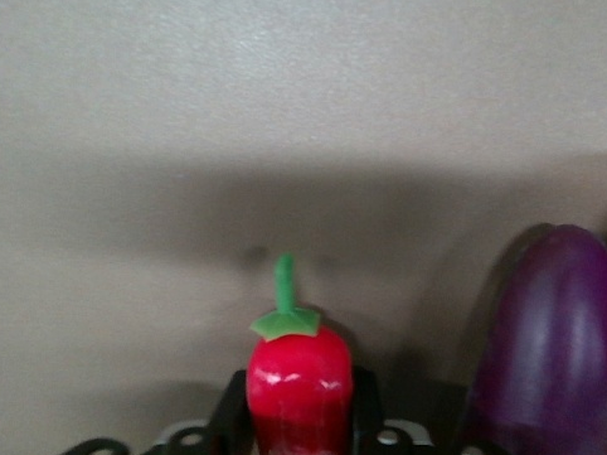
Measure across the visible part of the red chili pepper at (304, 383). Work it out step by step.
Physical size: about 2.8 cm
Edges: (247, 383), (351, 383)
Size in the image = 351 - 247 = 104 px
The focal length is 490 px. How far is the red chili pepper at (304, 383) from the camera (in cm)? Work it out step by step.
Distance from the camera = focal length * physical size / size in the image = 490 * 2.8 / 104 = 13.2 cm
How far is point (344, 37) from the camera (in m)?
0.133
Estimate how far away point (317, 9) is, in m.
0.132
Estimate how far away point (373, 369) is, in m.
0.152
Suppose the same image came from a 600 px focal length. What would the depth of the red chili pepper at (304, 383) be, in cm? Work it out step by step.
Distance from the camera = focal length * physical size / size in the image = 600 * 2.8 / 104 = 16.2 cm
